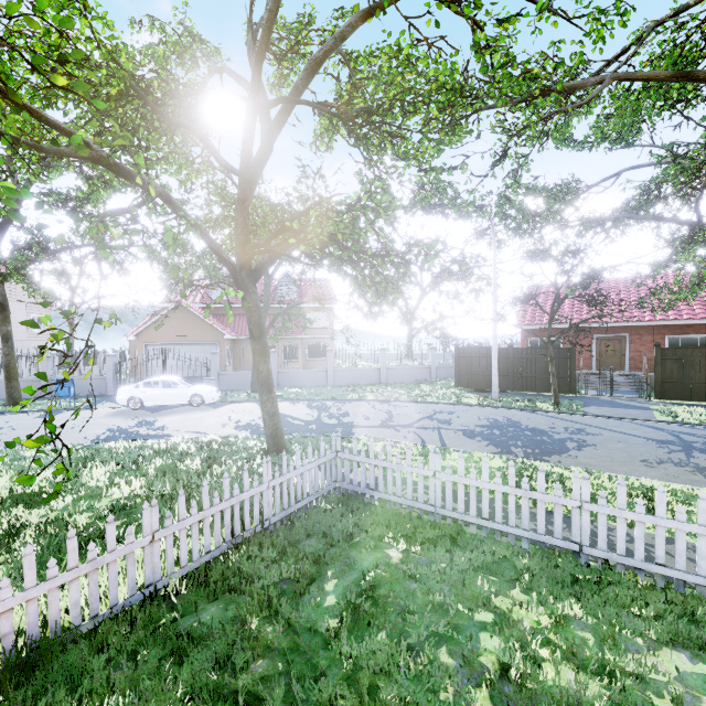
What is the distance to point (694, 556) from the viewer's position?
4.78 metres

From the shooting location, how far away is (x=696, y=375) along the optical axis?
15.2m

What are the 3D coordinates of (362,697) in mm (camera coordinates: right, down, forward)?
(76, 2787, 2854)

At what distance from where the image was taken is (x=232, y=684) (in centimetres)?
297

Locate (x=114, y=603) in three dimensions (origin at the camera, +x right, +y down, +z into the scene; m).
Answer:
(-2.51, 2.63, 3.70)

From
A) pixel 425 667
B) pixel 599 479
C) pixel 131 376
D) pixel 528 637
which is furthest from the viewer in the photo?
pixel 131 376

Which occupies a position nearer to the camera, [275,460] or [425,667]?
[425,667]

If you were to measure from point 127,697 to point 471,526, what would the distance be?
14.7ft

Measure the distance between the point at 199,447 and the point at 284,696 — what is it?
25.5ft

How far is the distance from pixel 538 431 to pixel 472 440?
2604mm

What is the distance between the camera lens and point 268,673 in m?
3.06

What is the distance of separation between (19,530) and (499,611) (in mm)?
7092

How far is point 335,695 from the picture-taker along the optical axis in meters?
2.87

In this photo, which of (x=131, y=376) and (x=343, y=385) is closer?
(x=343, y=385)

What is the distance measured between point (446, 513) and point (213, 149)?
9606 mm

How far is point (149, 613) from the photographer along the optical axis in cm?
379

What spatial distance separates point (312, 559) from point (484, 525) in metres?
2.61

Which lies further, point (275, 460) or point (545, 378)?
point (545, 378)

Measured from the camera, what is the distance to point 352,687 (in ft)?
9.19

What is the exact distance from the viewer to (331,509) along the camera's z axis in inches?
240

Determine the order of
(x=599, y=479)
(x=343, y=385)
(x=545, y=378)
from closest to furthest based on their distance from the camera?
(x=599, y=479)
(x=545, y=378)
(x=343, y=385)

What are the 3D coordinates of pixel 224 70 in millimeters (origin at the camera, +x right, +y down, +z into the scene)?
(-3669, -8078, 10078)

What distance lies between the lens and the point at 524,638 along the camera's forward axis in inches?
133
